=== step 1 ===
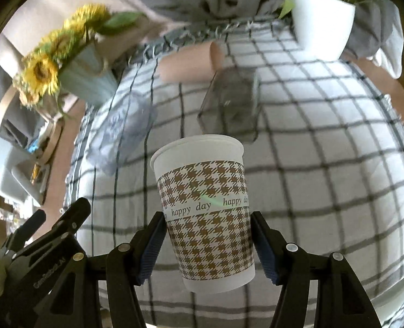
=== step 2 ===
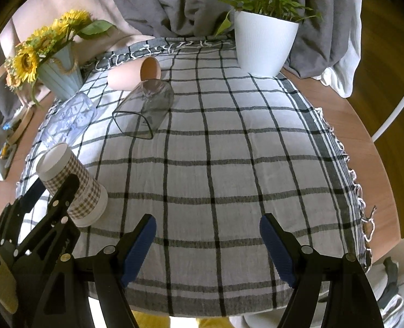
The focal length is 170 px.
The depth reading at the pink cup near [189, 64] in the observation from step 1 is 23.8 centimetres.
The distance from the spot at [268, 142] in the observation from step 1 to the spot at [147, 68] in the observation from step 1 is 34.1 centimetres.
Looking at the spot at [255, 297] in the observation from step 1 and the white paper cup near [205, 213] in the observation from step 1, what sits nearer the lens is the white paper cup near [205, 213] in the observation from step 1.
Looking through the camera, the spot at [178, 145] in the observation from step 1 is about 9.7 centimetres away.
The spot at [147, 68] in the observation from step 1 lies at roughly 34.9 centimetres from the camera.
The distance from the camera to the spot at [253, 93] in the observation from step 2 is 30.6 centimetres.
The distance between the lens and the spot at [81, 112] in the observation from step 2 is 27.3 centimetres.
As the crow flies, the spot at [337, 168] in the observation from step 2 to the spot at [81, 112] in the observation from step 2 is 50.4 centimetres.
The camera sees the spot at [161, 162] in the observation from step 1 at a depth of 10.2 centimetres.
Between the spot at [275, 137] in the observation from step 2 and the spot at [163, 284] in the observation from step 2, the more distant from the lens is the spot at [275, 137] in the observation from step 2.
